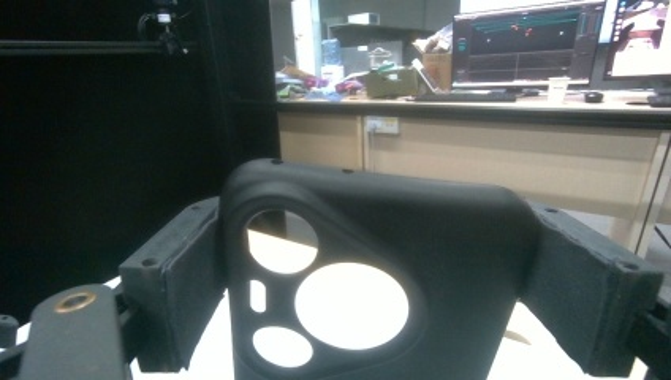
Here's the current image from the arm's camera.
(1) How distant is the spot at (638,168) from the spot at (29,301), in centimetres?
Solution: 210.9 cm
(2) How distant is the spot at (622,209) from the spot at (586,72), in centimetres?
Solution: 63.9 cm
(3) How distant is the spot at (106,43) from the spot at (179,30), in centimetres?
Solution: 28.4 cm
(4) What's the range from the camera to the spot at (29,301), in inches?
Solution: 41.9 in
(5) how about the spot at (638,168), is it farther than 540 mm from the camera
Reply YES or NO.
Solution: YES
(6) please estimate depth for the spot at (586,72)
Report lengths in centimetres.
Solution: 152.8 cm
